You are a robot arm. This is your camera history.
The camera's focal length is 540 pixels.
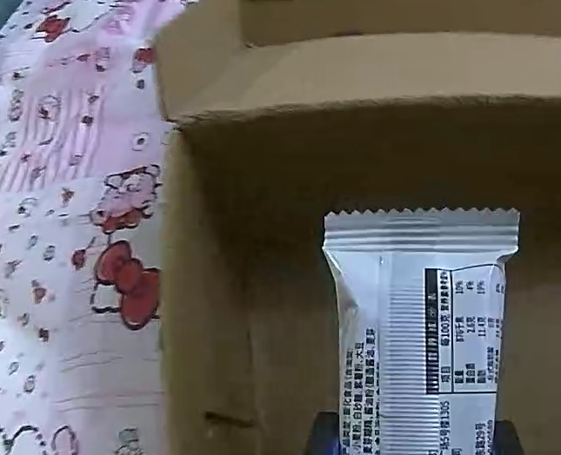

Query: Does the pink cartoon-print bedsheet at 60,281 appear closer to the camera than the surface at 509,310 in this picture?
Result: nope
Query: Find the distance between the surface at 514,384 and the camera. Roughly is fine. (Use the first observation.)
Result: around 209 mm
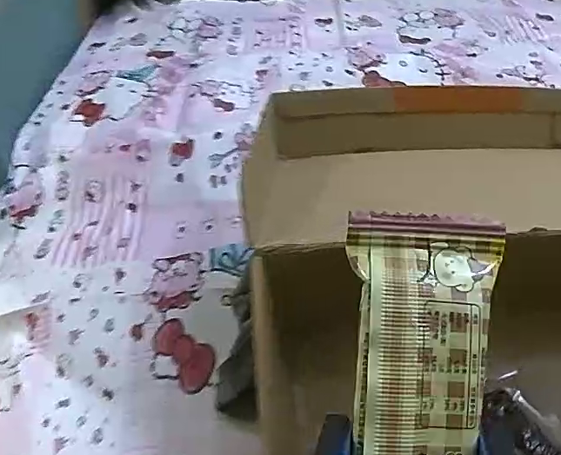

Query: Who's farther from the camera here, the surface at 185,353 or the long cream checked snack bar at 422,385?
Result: the surface at 185,353
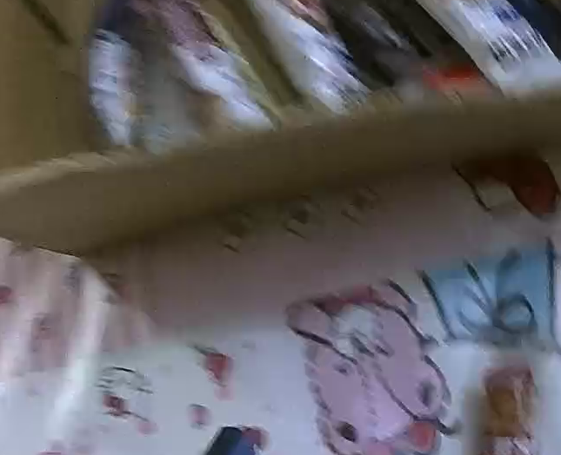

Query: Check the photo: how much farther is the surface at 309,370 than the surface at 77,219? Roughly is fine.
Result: around 26 mm
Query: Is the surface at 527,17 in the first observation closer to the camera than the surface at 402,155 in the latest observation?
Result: nope
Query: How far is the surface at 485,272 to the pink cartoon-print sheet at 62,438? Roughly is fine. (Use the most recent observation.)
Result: around 163 mm
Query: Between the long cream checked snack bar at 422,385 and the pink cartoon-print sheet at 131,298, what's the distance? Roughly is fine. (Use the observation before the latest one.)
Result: around 322 mm
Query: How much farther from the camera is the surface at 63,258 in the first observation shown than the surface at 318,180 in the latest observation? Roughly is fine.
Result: 144 mm
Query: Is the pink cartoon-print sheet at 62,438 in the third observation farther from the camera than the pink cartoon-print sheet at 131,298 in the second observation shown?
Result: nope
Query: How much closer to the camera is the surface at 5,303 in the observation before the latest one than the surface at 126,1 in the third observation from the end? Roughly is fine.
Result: 78 mm
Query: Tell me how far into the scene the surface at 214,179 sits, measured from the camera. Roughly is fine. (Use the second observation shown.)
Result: around 475 mm
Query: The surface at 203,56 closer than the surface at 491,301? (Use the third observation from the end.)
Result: nope
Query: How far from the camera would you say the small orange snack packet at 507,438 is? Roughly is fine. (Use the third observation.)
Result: around 154 mm
